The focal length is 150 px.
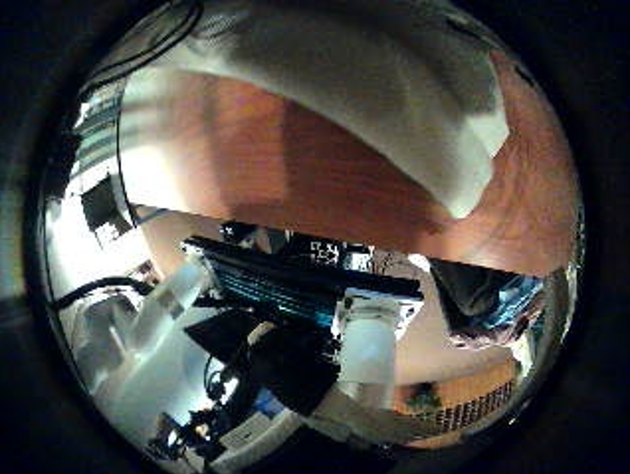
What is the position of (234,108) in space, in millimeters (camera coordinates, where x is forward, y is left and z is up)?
(95, 72, 116)

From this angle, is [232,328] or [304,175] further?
[232,328]

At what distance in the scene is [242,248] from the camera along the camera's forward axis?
0.319 meters

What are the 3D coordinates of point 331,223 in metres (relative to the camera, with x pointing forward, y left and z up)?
(0.124, -0.014, 0.012)

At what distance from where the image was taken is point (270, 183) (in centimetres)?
12.3

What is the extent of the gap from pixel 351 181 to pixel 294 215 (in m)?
0.058

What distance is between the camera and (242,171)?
0.412 ft

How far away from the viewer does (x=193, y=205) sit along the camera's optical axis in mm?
175

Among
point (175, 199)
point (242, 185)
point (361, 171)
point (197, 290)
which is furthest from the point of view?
point (197, 290)

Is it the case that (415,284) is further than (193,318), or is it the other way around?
(193,318)

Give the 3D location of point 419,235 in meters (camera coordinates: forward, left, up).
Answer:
(0.105, -0.083, 0.001)

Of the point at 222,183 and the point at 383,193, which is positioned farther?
the point at 222,183

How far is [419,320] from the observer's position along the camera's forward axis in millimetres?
1162

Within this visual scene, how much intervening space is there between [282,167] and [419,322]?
175.5cm

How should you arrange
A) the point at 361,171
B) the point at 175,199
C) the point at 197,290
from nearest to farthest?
the point at 361,171, the point at 175,199, the point at 197,290

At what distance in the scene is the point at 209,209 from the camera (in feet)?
0.545

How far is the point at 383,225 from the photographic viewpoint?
0.111 meters

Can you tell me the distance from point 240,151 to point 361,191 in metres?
0.112

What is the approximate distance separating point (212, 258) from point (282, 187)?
1.038ft

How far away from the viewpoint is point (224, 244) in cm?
33.2

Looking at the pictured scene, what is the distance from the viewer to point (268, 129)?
100mm

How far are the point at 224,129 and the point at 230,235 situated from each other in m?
0.261

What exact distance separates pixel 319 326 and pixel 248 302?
202mm
